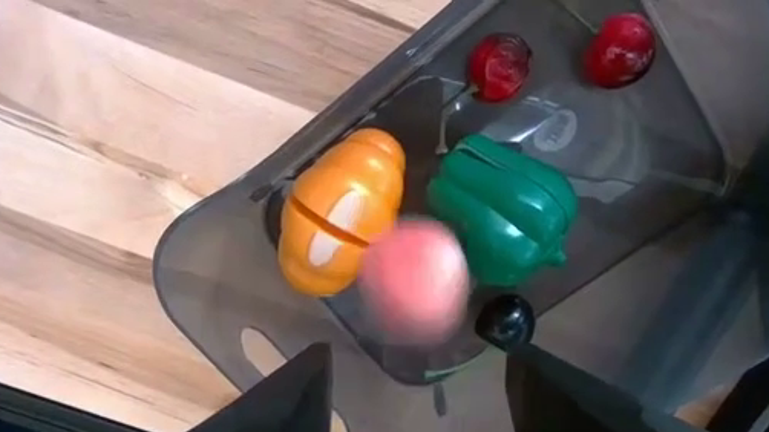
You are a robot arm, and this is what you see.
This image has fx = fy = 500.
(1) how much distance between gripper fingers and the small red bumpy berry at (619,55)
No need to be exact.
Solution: About 14 cm straight-line.
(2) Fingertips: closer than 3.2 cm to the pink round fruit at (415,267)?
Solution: no
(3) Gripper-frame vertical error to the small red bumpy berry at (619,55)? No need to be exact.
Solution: You'd move 7 cm up.
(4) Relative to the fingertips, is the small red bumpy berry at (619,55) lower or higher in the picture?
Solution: The small red bumpy berry at (619,55) is higher in the picture.
